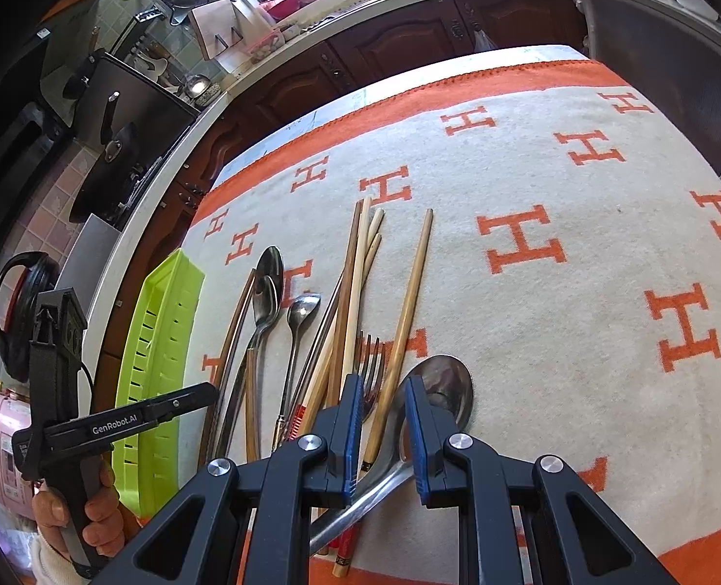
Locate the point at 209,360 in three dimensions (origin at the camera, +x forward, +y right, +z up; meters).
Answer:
(0.256, -0.147, -0.062)

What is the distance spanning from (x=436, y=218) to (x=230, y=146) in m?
0.813

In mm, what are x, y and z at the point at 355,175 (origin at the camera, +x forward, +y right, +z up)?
(267, -6, 110)

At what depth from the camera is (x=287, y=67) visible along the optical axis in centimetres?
68.0

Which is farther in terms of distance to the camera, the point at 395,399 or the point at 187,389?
the point at 187,389

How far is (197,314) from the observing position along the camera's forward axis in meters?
0.306

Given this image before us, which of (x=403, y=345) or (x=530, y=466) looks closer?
(x=530, y=466)

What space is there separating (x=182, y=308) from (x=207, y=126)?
2.091 feet

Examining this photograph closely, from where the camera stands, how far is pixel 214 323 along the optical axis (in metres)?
0.277

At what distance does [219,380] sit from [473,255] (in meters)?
0.227

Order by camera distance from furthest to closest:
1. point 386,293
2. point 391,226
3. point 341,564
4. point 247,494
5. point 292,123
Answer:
1. point 292,123
2. point 391,226
3. point 386,293
4. point 341,564
5. point 247,494

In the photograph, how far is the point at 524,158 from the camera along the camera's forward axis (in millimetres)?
182

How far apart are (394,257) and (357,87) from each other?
0.811m

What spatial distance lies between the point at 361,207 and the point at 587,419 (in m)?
0.215

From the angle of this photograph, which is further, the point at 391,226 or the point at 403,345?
the point at 391,226

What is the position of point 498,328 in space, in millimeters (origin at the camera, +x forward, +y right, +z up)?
(142, 72, -18)

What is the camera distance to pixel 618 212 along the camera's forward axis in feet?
0.423

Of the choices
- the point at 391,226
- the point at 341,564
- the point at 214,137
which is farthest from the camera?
the point at 214,137

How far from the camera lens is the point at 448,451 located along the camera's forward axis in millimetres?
72

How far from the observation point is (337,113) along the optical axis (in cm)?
38.3

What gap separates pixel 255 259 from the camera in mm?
286

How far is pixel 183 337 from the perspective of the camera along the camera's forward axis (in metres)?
0.287

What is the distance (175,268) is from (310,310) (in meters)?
0.200
